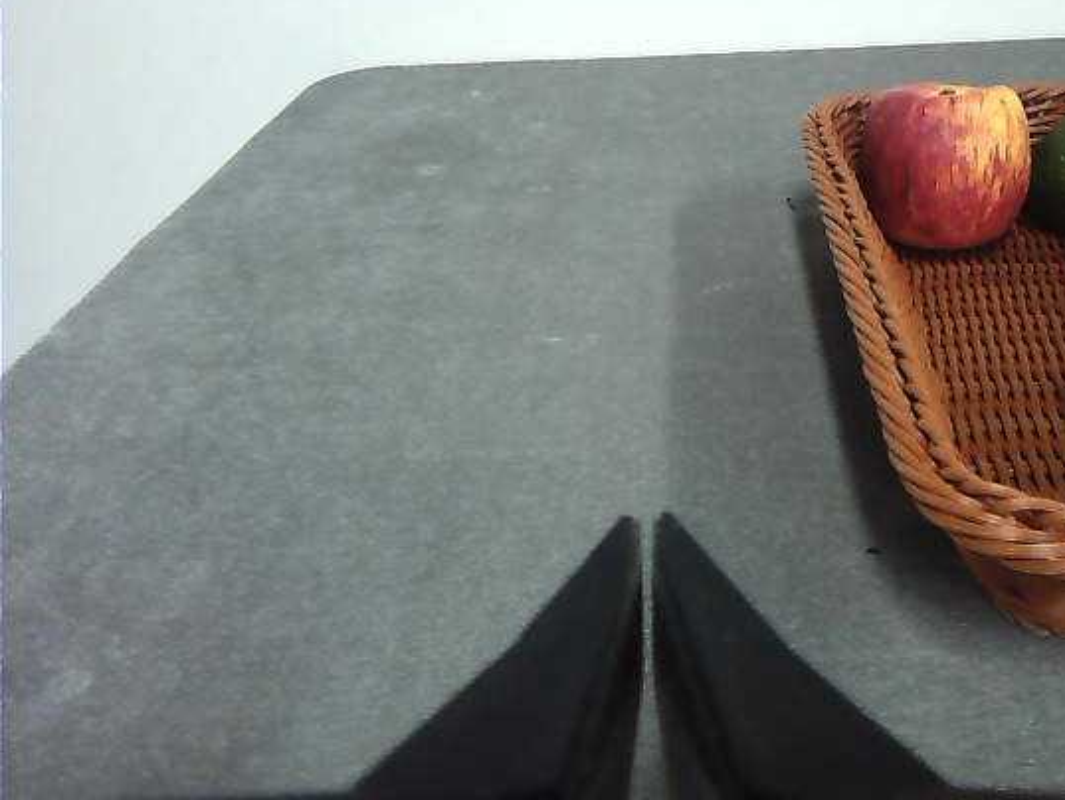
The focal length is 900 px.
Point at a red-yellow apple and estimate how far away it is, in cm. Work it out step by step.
Pixel: (943, 175)
Edges: (862, 166), (1030, 166)
Span in pixels = 1030 - 862 = 168 px
Real span ≈ 6.7 cm
Depth = focal length · real span / span in pixels = 900 · 6.7 / 168 = 35.9 cm
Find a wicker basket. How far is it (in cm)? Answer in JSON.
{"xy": [978, 339], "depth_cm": 34.2}
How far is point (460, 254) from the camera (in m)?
0.439
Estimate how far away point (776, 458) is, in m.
0.305
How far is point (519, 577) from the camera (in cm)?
26.7
